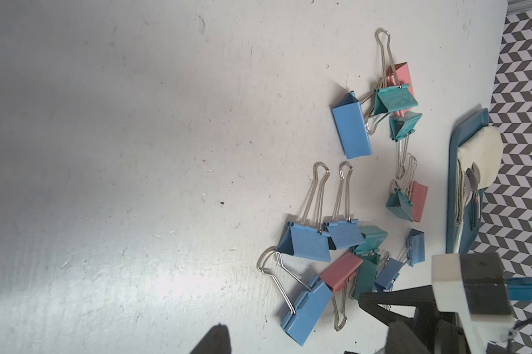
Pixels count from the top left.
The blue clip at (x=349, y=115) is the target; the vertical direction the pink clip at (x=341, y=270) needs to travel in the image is up.
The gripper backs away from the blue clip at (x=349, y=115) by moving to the left.
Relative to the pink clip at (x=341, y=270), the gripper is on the left.
